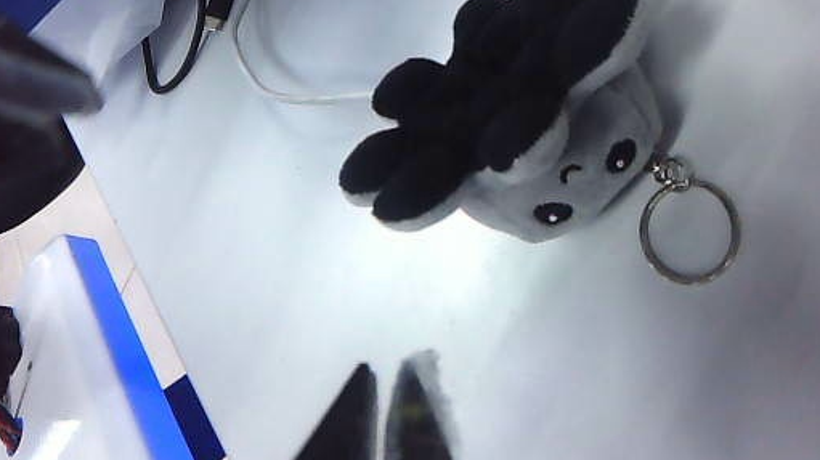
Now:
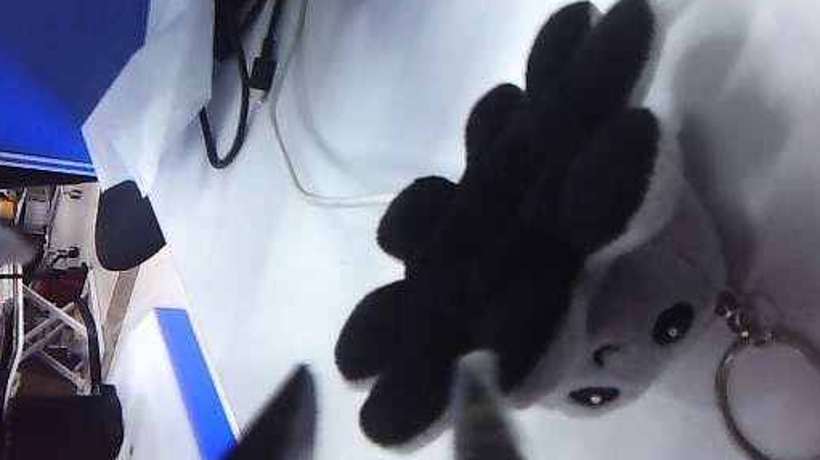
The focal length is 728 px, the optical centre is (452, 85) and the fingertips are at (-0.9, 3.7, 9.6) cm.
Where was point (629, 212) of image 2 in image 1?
[613, 42]
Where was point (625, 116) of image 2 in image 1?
out of view
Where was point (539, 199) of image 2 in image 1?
[533, 50]
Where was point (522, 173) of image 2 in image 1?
[509, 46]
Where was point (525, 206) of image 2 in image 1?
[517, 62]
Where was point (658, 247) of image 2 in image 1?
[619, 95]
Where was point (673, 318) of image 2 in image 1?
[621, 152]
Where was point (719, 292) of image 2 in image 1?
[652, 149]
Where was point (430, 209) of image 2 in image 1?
[423, 79]
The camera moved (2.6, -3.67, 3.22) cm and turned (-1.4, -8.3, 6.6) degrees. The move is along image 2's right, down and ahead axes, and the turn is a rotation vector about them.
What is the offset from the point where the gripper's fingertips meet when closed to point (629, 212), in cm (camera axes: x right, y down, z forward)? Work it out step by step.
Match in image 1: (613, 42)
Lens distortion: small
Corrected for the turn = (613, 42) rotated by (1.4, 8.3, -6.6) degrees = (721, -3)
Disparity in y = -3 − 212 = -215 px
Pixels from centre = -3 − 85 = -88 px
Depth = (focal length × move down − pixels from centre × move ahead) ÷ disparity = (728 × (-3.67) − (-88) × 3.22) ÷ (-215) = (-2671.76 − (-283.36)) ÷ (-215) = -2388.4 ÷ (-215) = 11.1 cm
Right of the camera = (x − centre x) × depth ÷ focal length = (629 − 452) × 11.1 ÷ 728 = 2.7 cm
Down from the camera = (y − centre y) × depth ÷ focal length = (212 − 85) × 11.1 ÷ 728 = 1.9 cm
From the fingertips = (right, down, depth) − fingertips = (2.7, 1.9, 11.1) − (-0.9, 3.7, 9.6) = (3.6, -1.8, 1.5) cm
Between the fingers? no
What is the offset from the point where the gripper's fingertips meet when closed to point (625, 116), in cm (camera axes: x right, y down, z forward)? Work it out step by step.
Match in image 1: out of view, so can't triangulate
Depth ≈ 12.0 cm
Right of the camera = (x − centre x) × depth ÷ focal length = (625 − 452) × 12.0 ÷ 728 = 2.9 cm
Down from the camera = (y − centre y) × depth ÷ focal length = (116 − 85) × 12.0 ÷ 728 = 0.5 cm
From the fingertips = (right, down, depth) − fingertips = (2.9, 0.5, 12.0) − (-0.9, 3.7, 9.6) = (3.8, -3.2, 2.4) cm
Between the fingers? no
